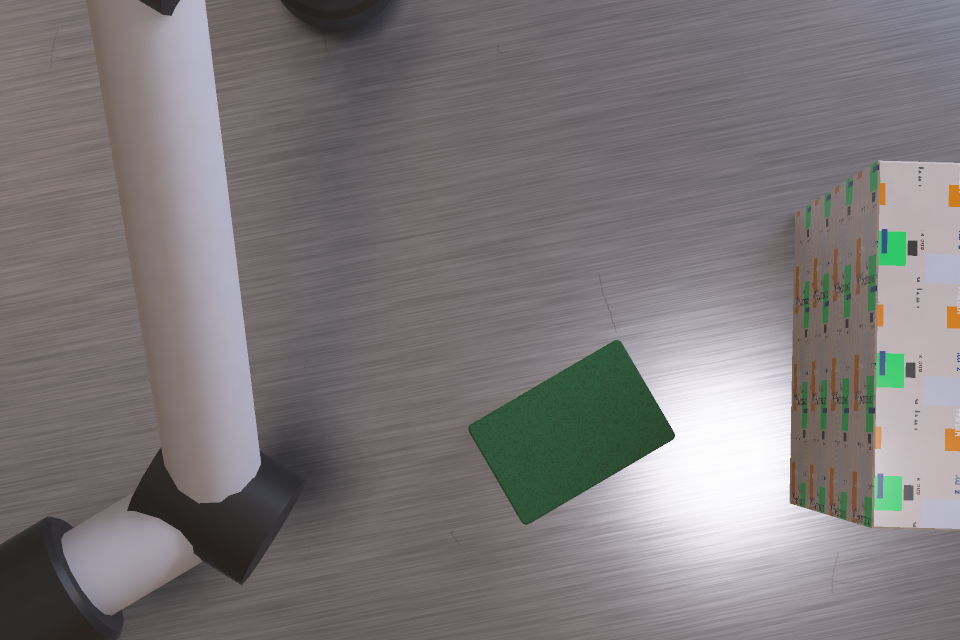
How far do you reckon the sponge at 571,432 is from the spot at pixel 119,490, in metres? Leave out the unit.
Answer:
0.256
Compute the depth of the box at 879,349 in camera coordinates. Answer in metres. Leave out the unit.
Answer:
0.786
Less than 0.6 meters from the camera: is that where the spot at pixel 470,303 is?
Answer:
No
